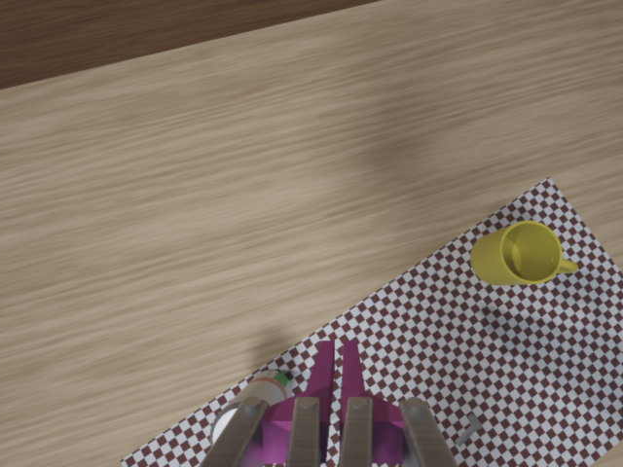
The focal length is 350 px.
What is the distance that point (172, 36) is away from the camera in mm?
502

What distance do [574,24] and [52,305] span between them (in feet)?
2.677

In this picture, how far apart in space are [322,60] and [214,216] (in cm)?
26.7

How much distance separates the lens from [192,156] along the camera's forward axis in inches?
19.47

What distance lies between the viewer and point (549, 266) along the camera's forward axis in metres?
0.363

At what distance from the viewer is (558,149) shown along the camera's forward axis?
1.494ft

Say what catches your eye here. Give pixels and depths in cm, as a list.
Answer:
- mug (521,255): 42.9 cm
- hex key (469,430): 40.1 cm

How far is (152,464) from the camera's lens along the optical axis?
432 mm

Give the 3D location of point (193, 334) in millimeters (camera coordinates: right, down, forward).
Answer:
(-143, 125, 455)

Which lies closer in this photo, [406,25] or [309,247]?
[309,247]

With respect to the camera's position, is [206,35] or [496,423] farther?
[206,35]

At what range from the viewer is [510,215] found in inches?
17.51

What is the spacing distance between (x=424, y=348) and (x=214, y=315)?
266 millimetres

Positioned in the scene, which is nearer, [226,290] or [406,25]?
[226,290]

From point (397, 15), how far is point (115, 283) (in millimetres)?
536

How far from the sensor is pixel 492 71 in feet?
1.581

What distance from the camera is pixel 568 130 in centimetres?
45.9

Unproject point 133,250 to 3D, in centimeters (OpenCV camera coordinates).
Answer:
(-22.4, 2.2, 47.9)
